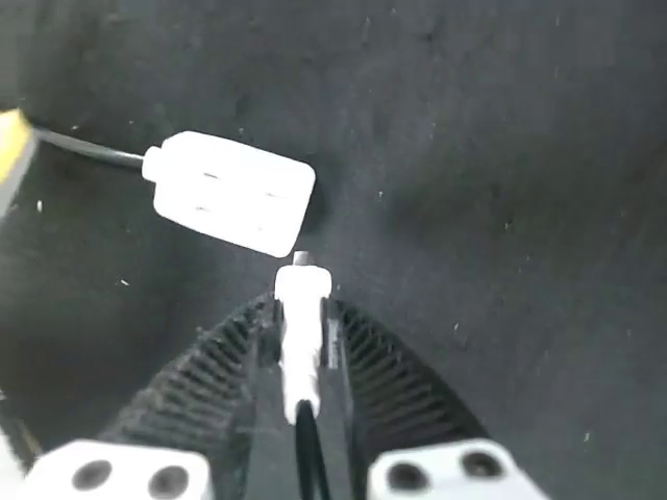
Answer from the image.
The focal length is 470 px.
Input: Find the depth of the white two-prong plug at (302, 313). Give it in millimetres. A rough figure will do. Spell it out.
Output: One hundred twenty-six millimetres
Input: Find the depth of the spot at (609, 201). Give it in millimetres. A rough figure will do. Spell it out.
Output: One hundred sixty-five millimetres
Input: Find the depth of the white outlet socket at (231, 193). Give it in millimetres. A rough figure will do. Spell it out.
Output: One hundred fifty-one millimetres
